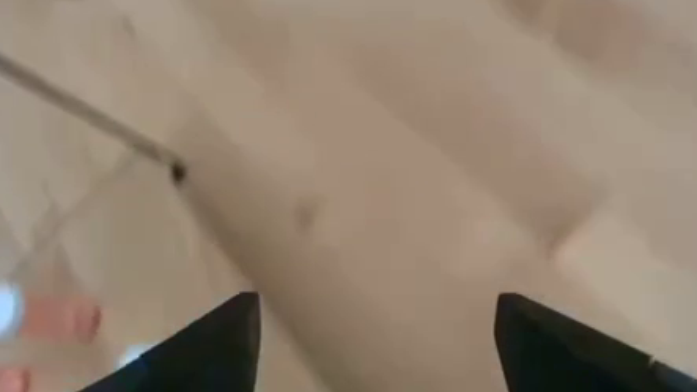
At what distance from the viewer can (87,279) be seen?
319 millimetres

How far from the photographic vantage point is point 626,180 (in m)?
0.278

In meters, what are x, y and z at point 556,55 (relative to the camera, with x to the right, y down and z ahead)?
(0.125, -0.084, 0.312)

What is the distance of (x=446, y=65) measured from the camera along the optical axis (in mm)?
334

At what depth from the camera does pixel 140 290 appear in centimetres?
30.3

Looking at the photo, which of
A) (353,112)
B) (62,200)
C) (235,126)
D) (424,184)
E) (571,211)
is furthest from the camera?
(62,200)

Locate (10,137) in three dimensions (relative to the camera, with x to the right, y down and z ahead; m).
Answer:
(-0.301, -0.052, 0.450)

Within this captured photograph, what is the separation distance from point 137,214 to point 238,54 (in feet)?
0.485

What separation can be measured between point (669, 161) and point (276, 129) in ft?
0.788

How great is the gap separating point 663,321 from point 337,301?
174 mm

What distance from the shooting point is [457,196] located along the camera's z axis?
0.306 metres

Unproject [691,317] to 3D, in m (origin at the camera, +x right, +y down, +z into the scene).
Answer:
(0.170, 0.060, 0.250)

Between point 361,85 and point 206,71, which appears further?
point 206,71

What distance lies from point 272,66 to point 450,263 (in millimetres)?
195

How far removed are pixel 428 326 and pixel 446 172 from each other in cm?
9.3

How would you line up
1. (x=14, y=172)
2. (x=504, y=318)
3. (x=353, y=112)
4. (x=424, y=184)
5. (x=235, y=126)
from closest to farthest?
(x=504, y=318) < (x=424, y=184) < (x=353, y=112) < (x=235, y=126) < (x=14, y=172)

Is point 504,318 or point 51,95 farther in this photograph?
point 51,95

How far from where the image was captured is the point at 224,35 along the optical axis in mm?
402

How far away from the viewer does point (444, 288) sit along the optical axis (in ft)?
0.958

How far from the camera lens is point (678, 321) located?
251 millimetres

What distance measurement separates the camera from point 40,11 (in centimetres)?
48.7

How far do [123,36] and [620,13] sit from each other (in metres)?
0.378

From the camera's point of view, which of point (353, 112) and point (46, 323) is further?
point (353, 112)
